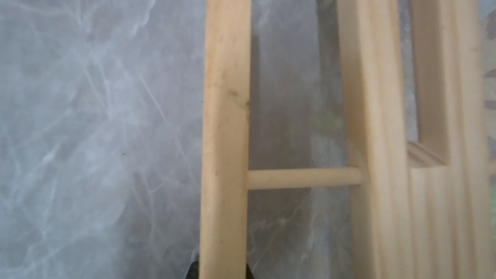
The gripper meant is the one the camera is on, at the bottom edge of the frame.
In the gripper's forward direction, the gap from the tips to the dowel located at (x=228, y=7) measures 2.4 centimeters.
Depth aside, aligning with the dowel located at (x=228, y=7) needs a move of 0.4 centimeters right and 9.5 centimeters up.
